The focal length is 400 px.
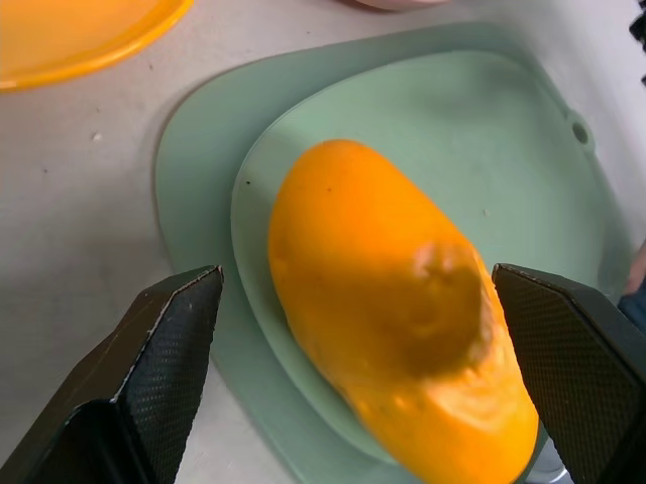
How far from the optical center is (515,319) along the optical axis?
0.09 m

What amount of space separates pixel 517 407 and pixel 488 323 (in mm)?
23

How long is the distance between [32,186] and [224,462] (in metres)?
0.10

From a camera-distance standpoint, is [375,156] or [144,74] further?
[144,74]

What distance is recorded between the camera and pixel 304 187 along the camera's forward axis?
10.1cm

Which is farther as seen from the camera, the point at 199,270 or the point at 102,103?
the point at 102,103

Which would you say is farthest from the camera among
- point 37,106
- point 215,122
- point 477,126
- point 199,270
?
point 477,126

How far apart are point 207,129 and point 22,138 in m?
0.06

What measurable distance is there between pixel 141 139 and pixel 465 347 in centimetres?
11.8

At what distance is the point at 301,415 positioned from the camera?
0.420ft

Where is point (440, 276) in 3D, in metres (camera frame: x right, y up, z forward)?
(0.028, -0.008, 0.094)

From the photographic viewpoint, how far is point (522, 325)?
0.09 meters

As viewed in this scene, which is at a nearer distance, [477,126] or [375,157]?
[375,157]

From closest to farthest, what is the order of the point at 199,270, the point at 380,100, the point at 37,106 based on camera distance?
1. the point at 199,270
2. the point at 37,106
3. the point at 380,100

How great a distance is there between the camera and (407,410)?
0.316 ft

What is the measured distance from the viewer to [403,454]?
10.5 centimetres

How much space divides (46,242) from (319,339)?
0.267 feet

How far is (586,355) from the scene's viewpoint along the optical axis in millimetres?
66

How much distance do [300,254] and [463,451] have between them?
64 mm

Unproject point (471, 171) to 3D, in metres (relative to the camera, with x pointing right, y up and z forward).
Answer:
(0.081, 0.040, 0.218)

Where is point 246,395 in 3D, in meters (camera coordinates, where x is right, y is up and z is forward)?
(-0.025, -0.048, 0.124)

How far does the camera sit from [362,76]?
0.19 meters

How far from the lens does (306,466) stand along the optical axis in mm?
126
